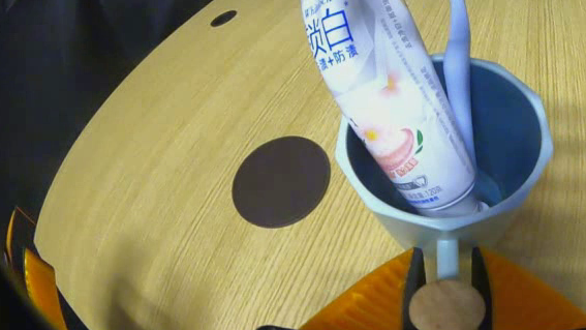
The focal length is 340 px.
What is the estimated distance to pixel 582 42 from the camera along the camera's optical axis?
198 millimetres

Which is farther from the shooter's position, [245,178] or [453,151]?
[245,178]

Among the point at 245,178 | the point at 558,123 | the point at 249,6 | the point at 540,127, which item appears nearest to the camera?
the point at 540,127

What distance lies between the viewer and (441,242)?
113mm

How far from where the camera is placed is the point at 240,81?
0.38 metres

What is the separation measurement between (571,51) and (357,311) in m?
0.30

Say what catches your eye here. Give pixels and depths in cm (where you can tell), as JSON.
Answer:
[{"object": "white toothpaste tube", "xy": [366, 47], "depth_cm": 10.2}, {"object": "pale blue toothbrush", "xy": [455, 26]}, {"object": "dark round coaster", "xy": [282, 182]}, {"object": "light blue cup", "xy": [517, 141]}]

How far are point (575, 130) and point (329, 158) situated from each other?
7.45 inches

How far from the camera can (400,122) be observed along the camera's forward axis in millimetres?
110

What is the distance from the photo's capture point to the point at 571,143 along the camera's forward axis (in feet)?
0.55

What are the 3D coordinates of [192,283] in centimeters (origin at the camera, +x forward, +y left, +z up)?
(25.0, 9.4, -10.9)

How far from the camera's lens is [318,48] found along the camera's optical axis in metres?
0.11

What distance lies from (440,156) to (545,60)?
210 millimetres

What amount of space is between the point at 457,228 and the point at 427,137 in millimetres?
38

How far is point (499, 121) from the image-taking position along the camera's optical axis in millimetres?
134

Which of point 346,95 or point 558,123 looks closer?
point 346,95

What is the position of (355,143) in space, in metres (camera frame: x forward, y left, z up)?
(0.135, -0.026, 0.010)

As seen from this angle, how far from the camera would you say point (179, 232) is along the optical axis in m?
0.28
